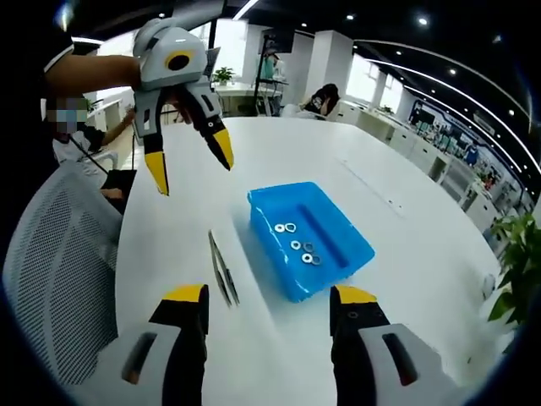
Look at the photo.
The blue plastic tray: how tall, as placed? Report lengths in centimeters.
5.3 centimeters
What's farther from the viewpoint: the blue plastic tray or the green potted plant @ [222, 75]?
the green potted plant
